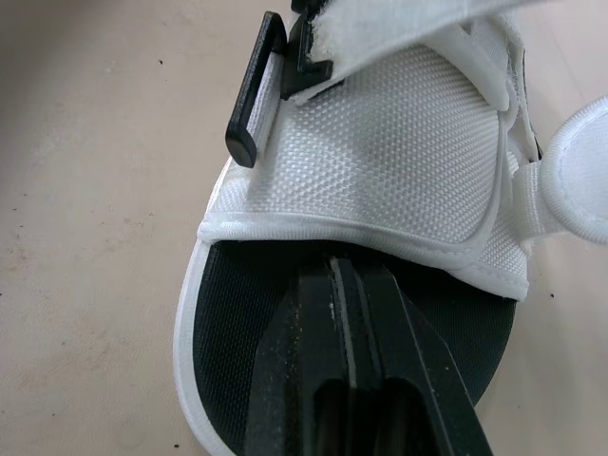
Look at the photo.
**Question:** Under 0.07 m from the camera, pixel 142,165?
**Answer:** No.

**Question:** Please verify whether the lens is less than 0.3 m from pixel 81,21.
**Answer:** Yes.

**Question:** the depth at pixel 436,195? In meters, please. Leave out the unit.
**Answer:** 0.095

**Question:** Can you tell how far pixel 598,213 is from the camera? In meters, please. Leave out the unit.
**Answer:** 0.100

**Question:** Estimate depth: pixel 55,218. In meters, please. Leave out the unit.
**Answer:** 0.109

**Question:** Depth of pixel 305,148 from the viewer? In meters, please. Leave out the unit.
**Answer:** 0.086

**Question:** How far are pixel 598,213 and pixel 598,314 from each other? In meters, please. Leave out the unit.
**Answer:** 0.103

